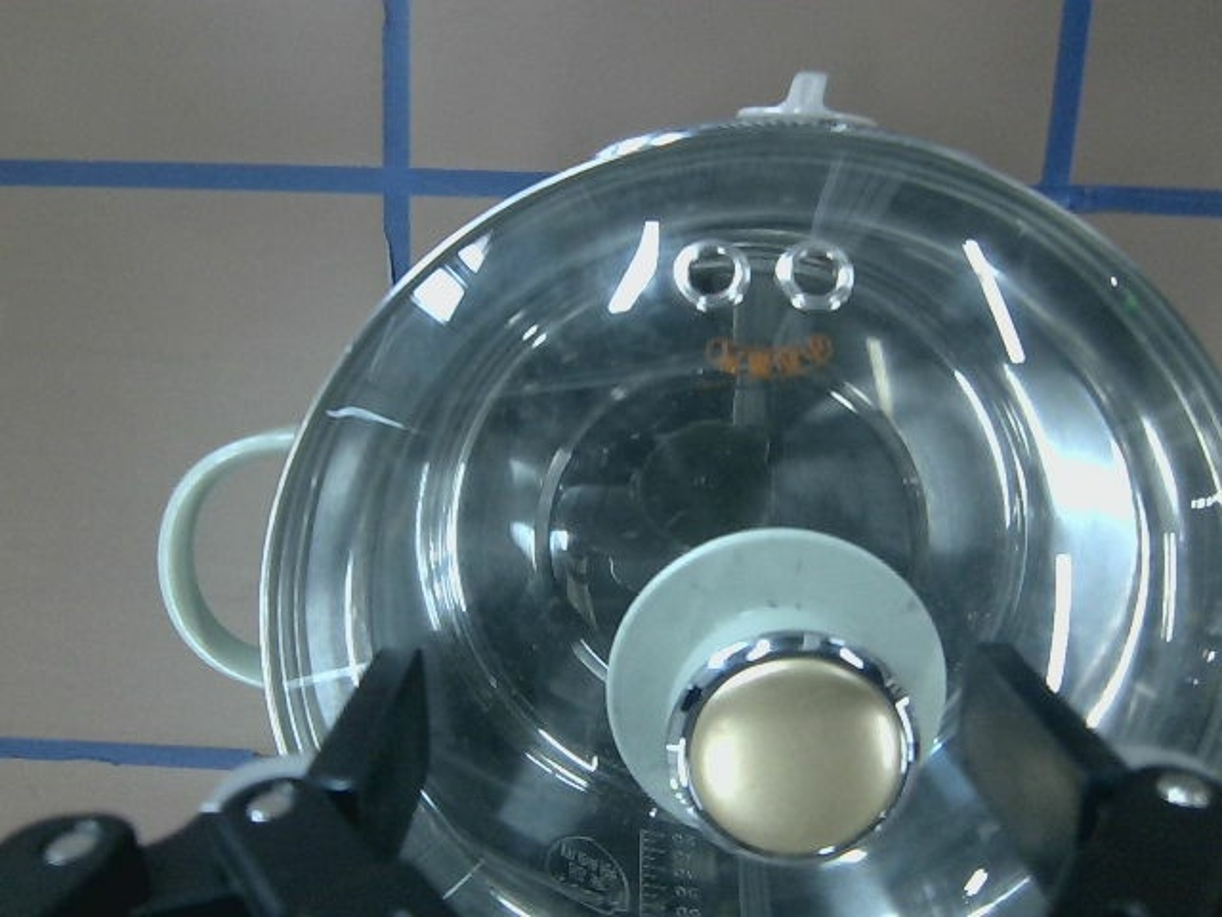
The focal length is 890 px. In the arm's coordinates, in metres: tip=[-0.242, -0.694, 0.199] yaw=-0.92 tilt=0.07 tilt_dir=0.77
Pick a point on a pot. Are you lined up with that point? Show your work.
Pot: pixel (736, 543)
Where the gripper would land: (690, 664)
Error right in the picture ≈ 0.010 m
Error up in the picture ≈ 0.019 m
Picture right, in the arm's axes = (cos(yaw), sin(yaw)) = (cos(-0.92), sin(-0.92)) = (0.606, -0.796)
Picture up, in the arm's axes = (-sin(yaw), cos(yaw)) = (0.796, 0.606)
Move = error right × picture right + error up × picture up = 0.010 × (0.606, -0.796) + 0.019 × (0.796, 0.606) = (0.021, 0.004) m
Goal = tip + move = (-0.242, -0.694) + (0.021, 0.004) = (-0.221, -0.690) m
Distance to move = √(0.021² + 0.004²) = 0.021 m
Lined up (within 0.02 m)? 0.021 ≥ 0.02, so no
